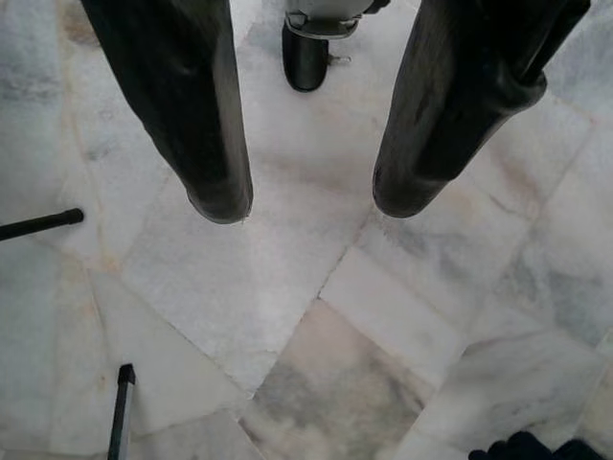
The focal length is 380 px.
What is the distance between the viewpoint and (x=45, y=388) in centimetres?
67.4

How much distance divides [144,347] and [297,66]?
54.1 cm

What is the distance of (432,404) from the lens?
2.417ft

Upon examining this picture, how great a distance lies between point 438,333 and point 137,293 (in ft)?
1.798

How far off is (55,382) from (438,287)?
0.711 meters

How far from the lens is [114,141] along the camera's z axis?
60.8cm

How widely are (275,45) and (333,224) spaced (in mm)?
301

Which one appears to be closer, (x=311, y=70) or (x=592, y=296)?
(x=311, y=70)

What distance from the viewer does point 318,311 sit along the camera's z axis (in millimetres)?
678

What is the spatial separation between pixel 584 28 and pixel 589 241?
36.5 centimetres

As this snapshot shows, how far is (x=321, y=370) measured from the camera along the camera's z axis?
2.295 feet

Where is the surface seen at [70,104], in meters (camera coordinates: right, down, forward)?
(-0.375, -0.207, 0.594)

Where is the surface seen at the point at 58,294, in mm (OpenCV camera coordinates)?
(-427, 101, 646)

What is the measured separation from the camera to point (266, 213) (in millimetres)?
643

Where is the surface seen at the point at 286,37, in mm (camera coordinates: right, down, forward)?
(-30, -294, 559)

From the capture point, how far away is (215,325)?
2.200 feet

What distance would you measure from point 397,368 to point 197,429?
0.391m

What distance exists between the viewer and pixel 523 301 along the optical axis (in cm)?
71.0

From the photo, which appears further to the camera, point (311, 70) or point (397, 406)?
point (397, 406)

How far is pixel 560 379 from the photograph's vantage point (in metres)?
0.756
